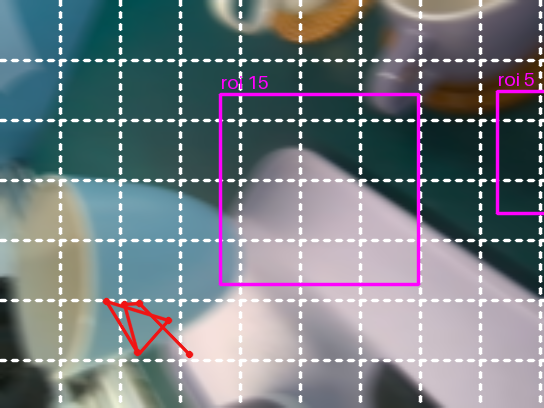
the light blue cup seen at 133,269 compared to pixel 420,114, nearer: The light blue cup seen at 133,269.
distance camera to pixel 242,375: 0.293 m.
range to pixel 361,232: 0.269 m.
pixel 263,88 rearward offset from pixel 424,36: 0.129 m.
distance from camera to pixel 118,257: 0.129 m.
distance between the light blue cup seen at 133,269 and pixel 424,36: 0.178 m.
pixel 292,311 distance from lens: 0.282 m.
